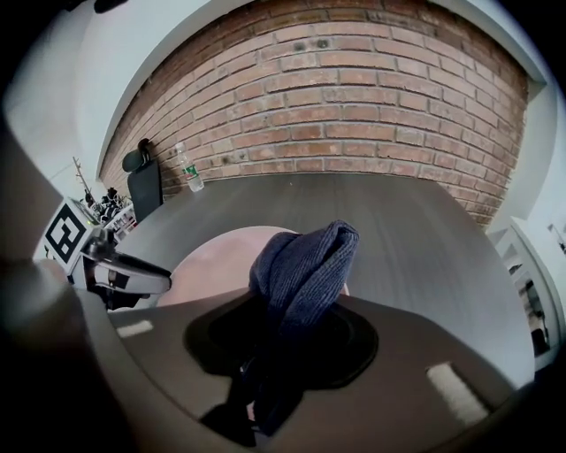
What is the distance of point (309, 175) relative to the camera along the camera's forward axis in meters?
0.468

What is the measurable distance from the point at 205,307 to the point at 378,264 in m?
0.222

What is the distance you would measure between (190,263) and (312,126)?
0.501 meters

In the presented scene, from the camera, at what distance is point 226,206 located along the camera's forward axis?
38.5 centimetres

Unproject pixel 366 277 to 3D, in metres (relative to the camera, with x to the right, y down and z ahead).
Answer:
(0.121, 0.080, 0.165)

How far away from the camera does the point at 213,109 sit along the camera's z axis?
0.411m

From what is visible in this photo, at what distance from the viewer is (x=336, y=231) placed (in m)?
0.076

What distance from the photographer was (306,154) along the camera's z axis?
1.484ft

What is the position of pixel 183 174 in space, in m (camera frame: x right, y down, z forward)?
(-0.591, -0.281, 0.672)

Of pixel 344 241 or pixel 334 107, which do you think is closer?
pixel 344 241

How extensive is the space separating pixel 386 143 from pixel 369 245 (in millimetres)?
387

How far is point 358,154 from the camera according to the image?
1.305 ft

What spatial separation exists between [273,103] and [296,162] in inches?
8.93

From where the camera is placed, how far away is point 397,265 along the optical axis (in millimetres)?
164

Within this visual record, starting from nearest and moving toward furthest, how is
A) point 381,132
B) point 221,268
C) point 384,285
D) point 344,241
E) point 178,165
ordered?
point 344,241 < point 384,285 < point 221,268 < point 381,132 < point 178,165

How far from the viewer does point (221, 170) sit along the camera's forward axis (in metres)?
0.590
